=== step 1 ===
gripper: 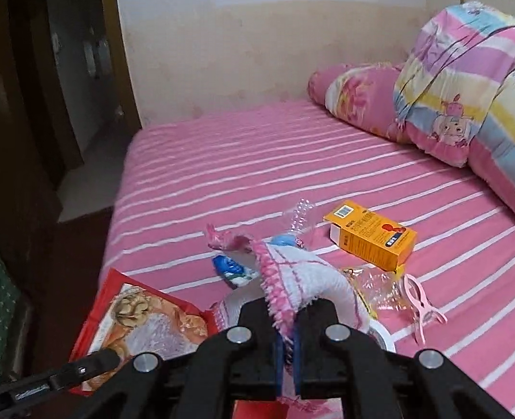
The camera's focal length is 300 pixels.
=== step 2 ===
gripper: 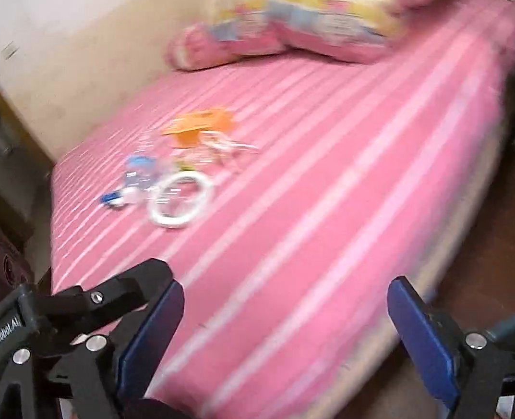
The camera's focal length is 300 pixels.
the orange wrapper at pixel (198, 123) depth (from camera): 0.58 m
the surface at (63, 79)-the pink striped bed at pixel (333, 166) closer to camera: the pink striped bed at pixel (333, 166)
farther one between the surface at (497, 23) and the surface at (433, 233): the surface at (497, 23)
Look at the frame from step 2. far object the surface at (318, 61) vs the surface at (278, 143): the surface at (318, 61)
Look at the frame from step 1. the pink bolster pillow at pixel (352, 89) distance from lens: 0.94 m
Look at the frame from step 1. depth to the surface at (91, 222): 1.66 m
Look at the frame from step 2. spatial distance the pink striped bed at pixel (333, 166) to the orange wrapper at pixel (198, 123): 0.31 m
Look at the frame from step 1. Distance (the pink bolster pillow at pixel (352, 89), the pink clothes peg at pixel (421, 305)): 0.83 m
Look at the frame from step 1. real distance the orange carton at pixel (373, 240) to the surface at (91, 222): 1.74 m
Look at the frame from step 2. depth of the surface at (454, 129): 0.40 m
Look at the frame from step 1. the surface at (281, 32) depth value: 1.49 m
